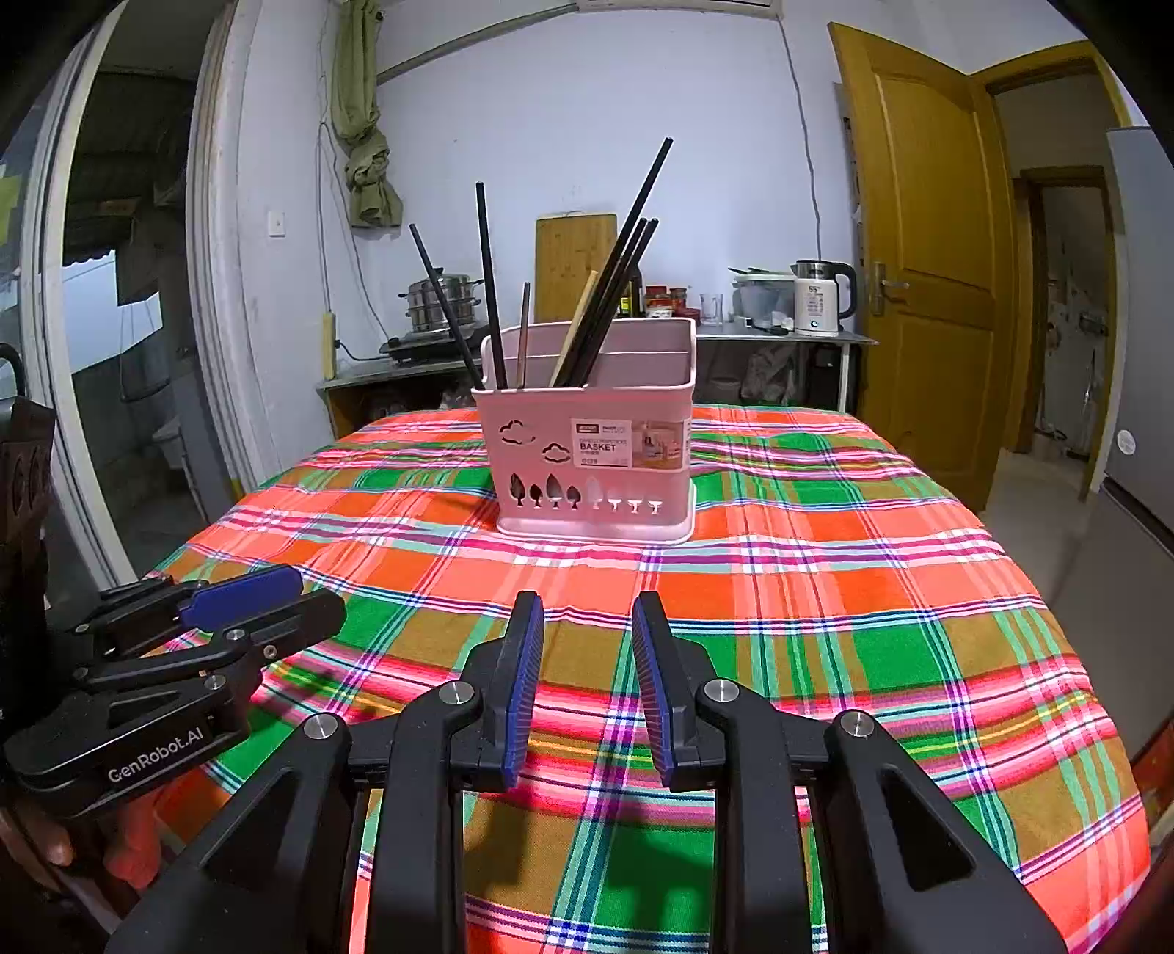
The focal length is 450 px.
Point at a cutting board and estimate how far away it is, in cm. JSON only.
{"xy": [572, 246], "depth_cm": 151.4}
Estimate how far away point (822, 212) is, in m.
1.348
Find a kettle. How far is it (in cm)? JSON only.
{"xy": [817, 289], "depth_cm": 111.2}
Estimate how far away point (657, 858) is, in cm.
11.9
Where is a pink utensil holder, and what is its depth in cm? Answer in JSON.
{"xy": [593, 461], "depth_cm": 29.4}
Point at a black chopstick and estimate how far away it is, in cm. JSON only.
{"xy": [483, 385], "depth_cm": 29.7}
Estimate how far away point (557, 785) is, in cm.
15.2
